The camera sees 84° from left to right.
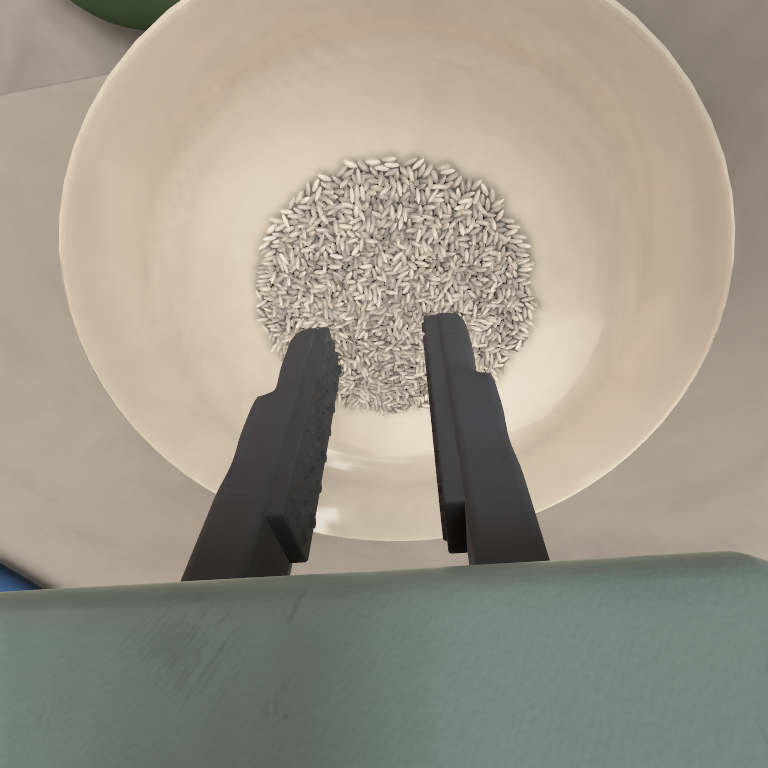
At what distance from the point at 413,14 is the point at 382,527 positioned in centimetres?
26.0

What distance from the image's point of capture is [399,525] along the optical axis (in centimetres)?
28.2

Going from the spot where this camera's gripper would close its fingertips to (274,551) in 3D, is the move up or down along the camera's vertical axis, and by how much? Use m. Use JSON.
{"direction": "down", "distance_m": 0.050}

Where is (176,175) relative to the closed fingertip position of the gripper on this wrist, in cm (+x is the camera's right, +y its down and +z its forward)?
(-8.8, -6.8, 4.9)

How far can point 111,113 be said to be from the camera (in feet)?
0.46

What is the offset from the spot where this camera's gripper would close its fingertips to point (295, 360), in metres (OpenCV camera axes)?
(-0.021, 0.016, -0.030)

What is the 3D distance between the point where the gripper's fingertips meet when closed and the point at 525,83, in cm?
11.2

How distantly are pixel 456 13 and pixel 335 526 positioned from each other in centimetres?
26.2

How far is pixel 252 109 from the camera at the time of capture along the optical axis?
0.566 feet

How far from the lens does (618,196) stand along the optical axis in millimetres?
185

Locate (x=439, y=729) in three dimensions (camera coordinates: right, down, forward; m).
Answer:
(0.004, 0.025, 0.031)

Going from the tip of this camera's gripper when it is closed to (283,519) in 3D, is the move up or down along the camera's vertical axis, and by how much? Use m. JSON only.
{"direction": "down", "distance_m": 0.044}

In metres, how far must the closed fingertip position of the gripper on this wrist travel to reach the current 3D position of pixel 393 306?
0.11

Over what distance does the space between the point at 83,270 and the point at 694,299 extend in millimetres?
257

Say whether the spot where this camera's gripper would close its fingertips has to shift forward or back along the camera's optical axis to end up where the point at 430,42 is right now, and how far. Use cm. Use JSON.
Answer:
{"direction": "forward", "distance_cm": 2.1}

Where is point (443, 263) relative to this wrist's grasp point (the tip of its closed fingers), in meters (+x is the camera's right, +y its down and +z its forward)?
(0.032, -0.042, 0.091)

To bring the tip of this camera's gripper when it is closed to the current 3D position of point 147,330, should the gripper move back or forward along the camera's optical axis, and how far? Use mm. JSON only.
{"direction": "forward", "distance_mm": 84}

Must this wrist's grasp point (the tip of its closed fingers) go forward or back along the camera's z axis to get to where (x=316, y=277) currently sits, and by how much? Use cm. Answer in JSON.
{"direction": "forward", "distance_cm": 9.6}

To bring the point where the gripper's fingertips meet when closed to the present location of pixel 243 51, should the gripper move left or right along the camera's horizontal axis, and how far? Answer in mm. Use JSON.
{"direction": "left", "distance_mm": 47}

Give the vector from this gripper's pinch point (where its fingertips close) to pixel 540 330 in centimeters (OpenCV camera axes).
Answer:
(9.1, -0.9, 11.1)
